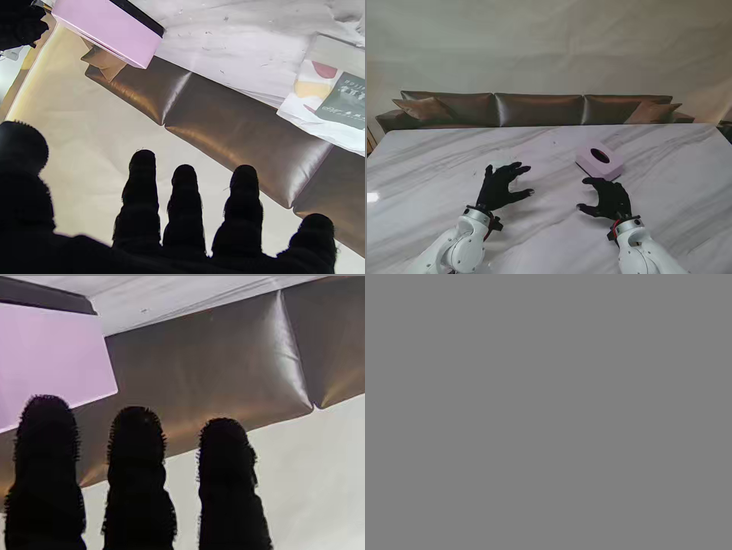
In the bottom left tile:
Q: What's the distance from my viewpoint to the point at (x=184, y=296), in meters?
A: Somewhere near 0.440 m.
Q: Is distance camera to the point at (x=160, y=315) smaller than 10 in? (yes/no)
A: no
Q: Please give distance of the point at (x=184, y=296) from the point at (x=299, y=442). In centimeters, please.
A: Around 32.0 cm.
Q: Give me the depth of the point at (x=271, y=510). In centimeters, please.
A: I'd say 63.5 cm.
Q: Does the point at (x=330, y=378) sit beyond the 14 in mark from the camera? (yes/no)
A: yes
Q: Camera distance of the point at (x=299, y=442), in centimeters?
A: Its depth is about 65.5 cm.
